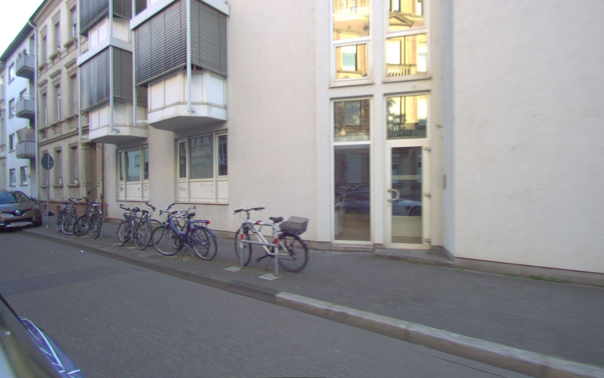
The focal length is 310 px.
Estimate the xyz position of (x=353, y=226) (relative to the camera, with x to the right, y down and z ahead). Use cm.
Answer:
(165, 112, 932)

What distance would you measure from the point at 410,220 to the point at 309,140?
3.25 metres

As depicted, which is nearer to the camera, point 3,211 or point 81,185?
point 3,211

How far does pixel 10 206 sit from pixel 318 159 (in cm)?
1316

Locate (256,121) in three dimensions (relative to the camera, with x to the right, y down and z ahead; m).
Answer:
(-1.07, -1.70, 8.30)

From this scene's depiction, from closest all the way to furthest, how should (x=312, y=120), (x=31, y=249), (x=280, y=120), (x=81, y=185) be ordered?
(x=312, y=120)
(x=280, y=120)
(x=31, y=249)
(x=81, y=185)

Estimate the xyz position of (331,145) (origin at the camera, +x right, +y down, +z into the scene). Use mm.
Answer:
(763, -926, 7063)

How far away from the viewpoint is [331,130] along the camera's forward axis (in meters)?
7.08

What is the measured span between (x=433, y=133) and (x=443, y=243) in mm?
2774

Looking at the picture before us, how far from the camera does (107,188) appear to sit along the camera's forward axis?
1391cm

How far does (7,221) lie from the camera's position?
12.3 meters

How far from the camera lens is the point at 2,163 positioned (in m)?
27.0

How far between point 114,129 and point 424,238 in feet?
34.4

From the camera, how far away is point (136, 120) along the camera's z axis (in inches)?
383

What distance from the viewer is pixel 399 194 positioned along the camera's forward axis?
662 cm

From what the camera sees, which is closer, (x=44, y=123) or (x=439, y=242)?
(x=439, y=242)

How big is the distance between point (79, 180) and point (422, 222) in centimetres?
1640

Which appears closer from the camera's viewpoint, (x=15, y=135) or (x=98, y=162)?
(x=98, y=162)

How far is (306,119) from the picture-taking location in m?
7.28

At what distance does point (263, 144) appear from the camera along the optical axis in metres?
8.12

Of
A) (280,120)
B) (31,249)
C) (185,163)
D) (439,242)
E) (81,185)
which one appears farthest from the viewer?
(81,185)

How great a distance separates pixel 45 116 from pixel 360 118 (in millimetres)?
20919

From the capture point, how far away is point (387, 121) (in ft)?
22.2
